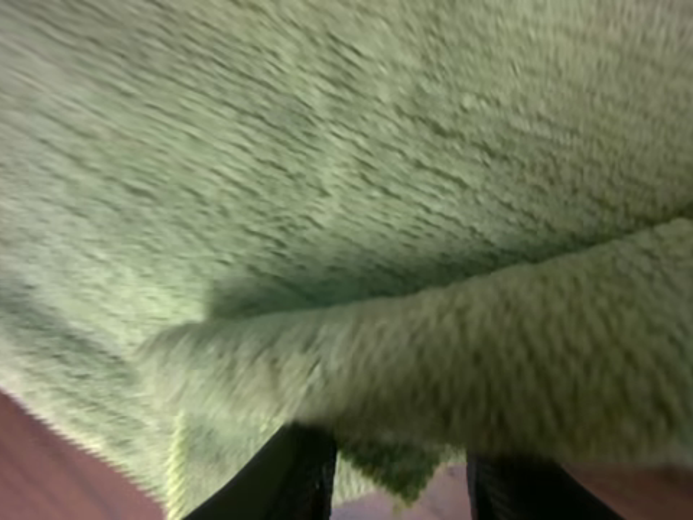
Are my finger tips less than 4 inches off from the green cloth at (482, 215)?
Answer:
yes
